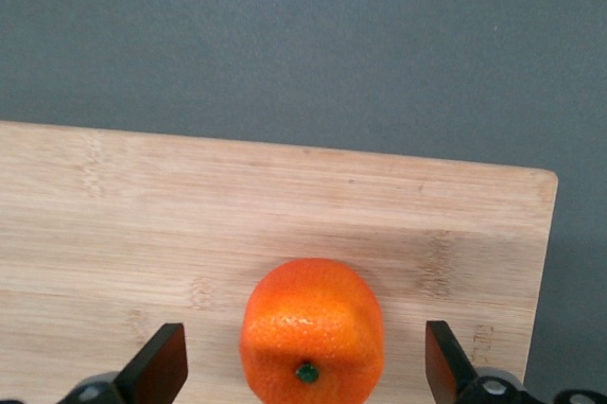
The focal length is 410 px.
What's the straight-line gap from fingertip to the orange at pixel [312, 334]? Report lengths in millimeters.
6 mm
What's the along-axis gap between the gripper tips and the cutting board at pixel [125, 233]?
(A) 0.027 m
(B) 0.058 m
(B) 0.058 m
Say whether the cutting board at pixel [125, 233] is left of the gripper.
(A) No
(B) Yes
(B) Yes
